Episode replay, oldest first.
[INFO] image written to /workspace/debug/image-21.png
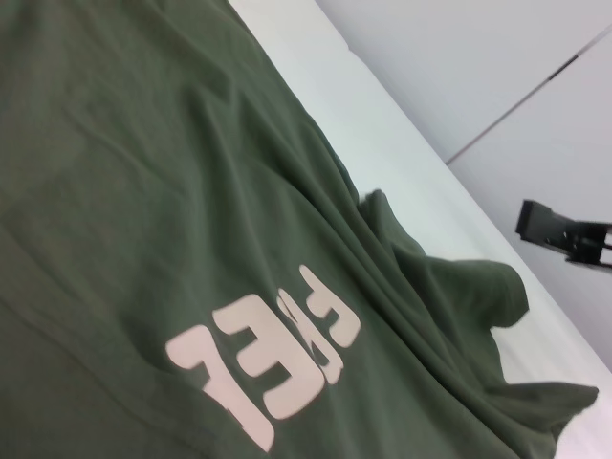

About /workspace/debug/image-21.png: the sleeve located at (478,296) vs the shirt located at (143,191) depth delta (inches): 7.5
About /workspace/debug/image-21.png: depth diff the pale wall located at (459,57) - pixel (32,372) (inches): 24.6
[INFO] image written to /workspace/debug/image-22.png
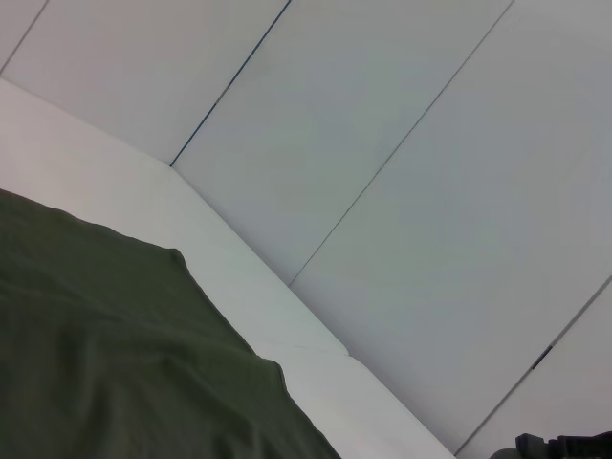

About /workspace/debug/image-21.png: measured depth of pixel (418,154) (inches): 27.6
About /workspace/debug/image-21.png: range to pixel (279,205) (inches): 13.5
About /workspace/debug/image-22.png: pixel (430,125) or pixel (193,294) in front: pixel (193,294)
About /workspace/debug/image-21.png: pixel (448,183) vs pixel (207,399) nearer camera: pixel (207,399)
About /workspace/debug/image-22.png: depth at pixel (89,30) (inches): 37.8
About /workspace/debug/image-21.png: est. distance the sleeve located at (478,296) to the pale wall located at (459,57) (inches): 17.8
